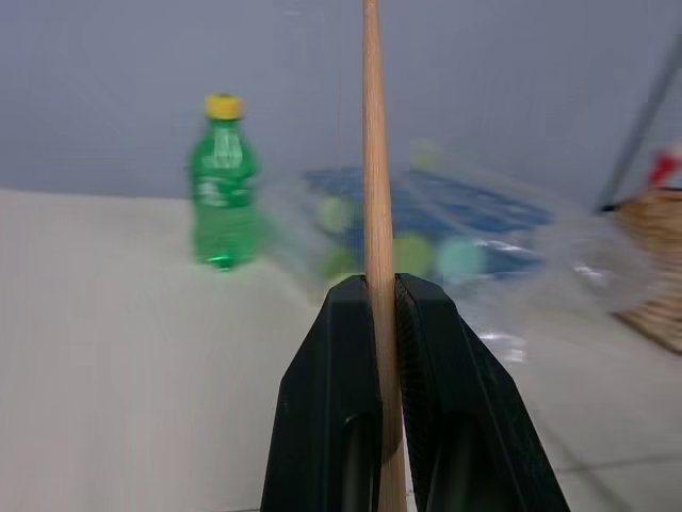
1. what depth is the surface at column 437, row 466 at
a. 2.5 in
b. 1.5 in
a. 2.5 in
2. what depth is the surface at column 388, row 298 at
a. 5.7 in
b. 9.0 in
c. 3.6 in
c. 3.6 in
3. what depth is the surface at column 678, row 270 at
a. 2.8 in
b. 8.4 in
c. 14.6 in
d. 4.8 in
c. 14.6 in
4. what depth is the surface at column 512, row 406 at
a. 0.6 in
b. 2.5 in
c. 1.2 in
b. 2.5 in
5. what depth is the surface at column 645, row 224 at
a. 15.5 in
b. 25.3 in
a. 15.5 in
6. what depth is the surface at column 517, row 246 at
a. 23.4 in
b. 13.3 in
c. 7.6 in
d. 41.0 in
b. 13.3 in
